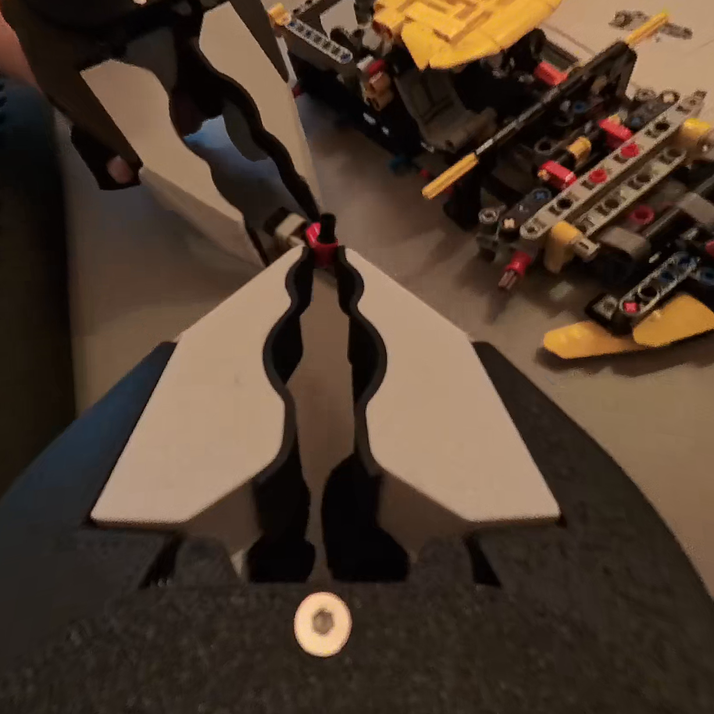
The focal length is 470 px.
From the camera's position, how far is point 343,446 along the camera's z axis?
0.580ft

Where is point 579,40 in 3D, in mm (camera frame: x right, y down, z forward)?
(111, -160, 223)

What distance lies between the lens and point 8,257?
0.741 feet

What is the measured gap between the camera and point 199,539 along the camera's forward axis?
2.49 inches

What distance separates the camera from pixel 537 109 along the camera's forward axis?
0.167m

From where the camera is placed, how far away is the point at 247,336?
0.096 metres

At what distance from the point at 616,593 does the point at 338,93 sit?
0.239 metres

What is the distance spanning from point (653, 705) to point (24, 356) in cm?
23.3

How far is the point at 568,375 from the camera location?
17.1 cm

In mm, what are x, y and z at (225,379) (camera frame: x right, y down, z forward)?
(-25, 3, 86)

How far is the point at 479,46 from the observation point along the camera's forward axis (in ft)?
0.502

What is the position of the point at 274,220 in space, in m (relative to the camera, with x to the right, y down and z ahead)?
(-0.038, -0.064, 0.207)

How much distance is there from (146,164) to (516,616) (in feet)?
0.605

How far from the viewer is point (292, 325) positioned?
4.03 inches

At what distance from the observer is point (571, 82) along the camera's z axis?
168mm
